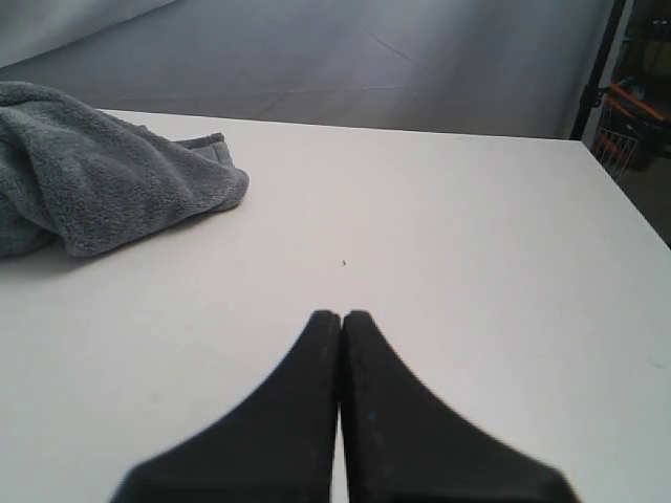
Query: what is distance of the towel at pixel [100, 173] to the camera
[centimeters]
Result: approx. 39.8 cm
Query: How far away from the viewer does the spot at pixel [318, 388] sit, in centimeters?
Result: approx. 8.2 cm
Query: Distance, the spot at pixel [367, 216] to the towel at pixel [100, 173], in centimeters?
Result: approx. 23.6 cm
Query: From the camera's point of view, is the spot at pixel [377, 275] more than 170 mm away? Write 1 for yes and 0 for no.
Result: 1
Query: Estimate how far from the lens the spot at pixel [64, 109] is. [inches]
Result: approx. 16.3 in
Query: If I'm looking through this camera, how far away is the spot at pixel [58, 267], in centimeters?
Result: approx. 40.4 cm
